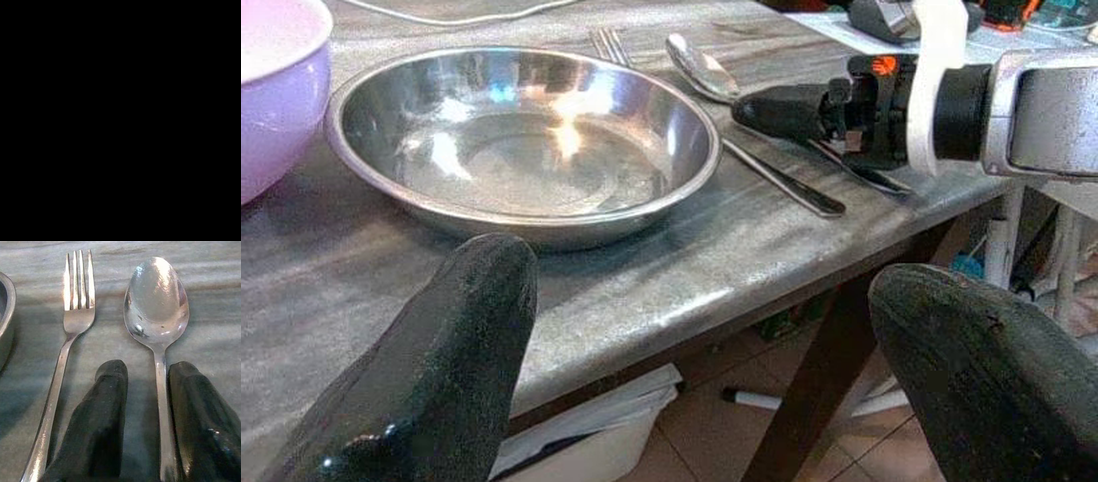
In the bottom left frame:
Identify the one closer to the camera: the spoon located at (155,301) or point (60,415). Going with point (60,415).
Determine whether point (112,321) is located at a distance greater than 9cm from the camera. Yes.
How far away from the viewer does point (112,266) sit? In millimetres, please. About 173mm.
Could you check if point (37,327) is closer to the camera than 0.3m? Yes.
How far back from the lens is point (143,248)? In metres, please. Approximately 0.185m.
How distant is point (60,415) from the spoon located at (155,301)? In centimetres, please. They're about 8.5cm apart.
